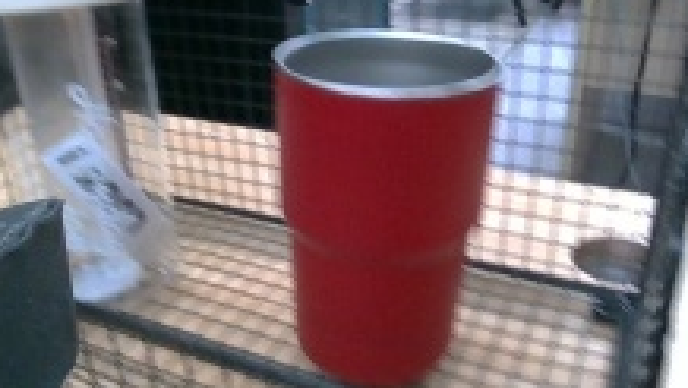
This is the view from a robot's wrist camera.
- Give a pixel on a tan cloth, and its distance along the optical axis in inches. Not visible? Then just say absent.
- absent
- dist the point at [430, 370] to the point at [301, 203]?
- Roughly 4.2 inches.
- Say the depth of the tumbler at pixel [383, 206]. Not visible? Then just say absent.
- It's about 9.3 inches away.
